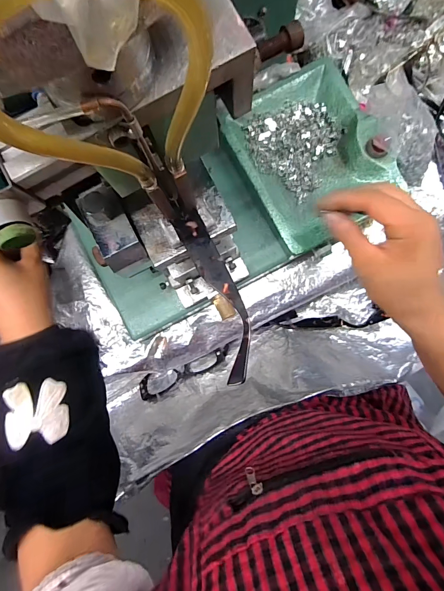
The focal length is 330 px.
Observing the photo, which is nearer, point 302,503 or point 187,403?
point 302,503

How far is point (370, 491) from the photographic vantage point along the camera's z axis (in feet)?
0.763

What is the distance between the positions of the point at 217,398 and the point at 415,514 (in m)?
0.307

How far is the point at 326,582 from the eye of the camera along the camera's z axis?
7.84 inches

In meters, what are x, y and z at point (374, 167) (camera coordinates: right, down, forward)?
(0.179, -0.150, 0.382)

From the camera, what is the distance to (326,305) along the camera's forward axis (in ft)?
1.844

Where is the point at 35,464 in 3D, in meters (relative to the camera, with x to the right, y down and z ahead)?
(-0.173, 0.157, 0.302)

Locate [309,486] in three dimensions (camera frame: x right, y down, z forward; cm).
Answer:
(6.8, 14.8, 25.2)

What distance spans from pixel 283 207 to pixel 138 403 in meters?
0.384

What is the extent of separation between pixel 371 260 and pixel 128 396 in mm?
454

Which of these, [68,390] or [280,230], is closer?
[68,390]

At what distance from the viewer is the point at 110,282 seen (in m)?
0.408

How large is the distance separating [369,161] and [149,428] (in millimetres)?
468

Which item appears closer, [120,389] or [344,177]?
[344,177]

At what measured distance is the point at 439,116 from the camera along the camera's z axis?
0.471 m

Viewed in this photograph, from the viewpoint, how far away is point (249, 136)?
0.388 meters

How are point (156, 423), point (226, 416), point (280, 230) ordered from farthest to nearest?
point (156, 423) > point (226, 416) > point (280, 230)

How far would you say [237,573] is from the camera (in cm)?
22.5

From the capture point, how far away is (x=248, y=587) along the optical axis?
215 mm

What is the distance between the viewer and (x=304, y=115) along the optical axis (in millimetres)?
398

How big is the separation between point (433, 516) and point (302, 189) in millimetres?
326

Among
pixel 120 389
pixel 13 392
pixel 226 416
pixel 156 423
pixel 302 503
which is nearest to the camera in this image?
pixel 302 503

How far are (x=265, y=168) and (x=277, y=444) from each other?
307mm
